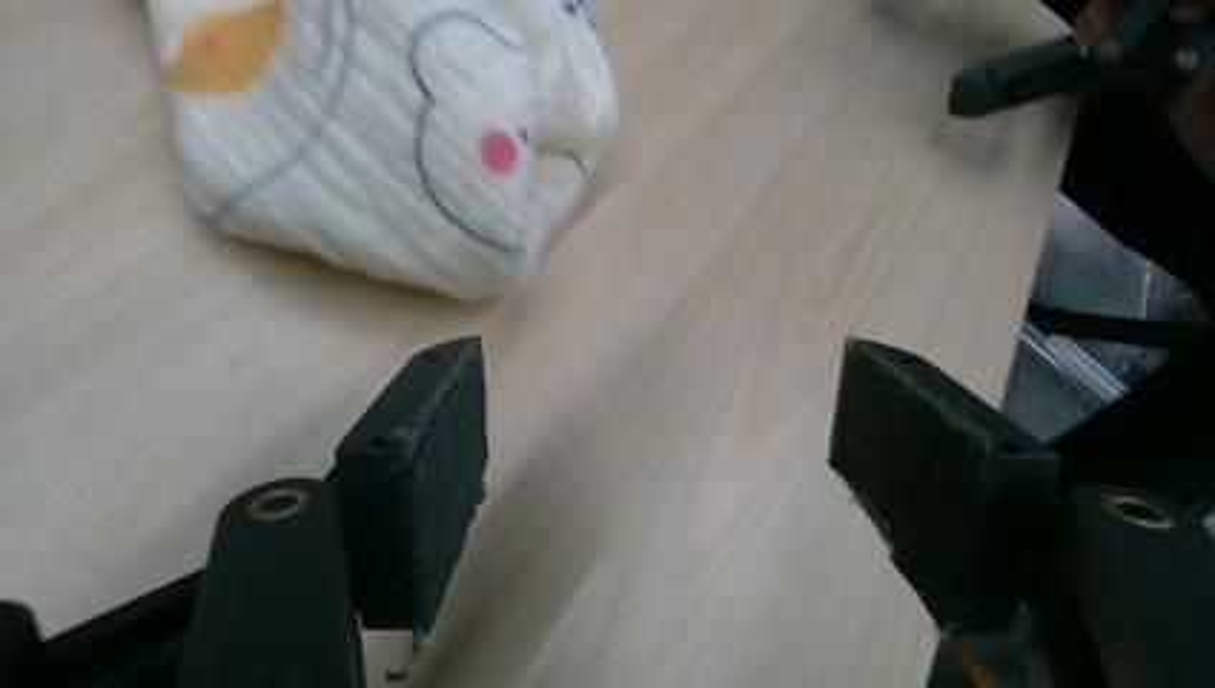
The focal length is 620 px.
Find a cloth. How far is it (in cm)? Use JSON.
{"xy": [373, 130], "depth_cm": 12.3}
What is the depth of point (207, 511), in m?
0.115
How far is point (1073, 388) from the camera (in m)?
1.349
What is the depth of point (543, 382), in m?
0.149
